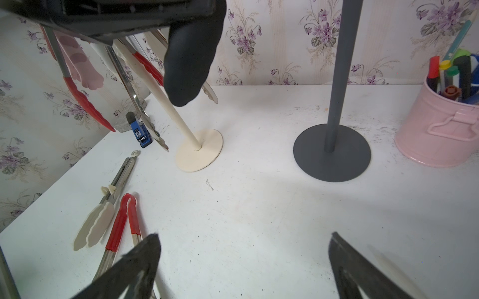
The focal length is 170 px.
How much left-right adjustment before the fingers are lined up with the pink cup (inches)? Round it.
right 11

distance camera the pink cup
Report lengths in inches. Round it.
9

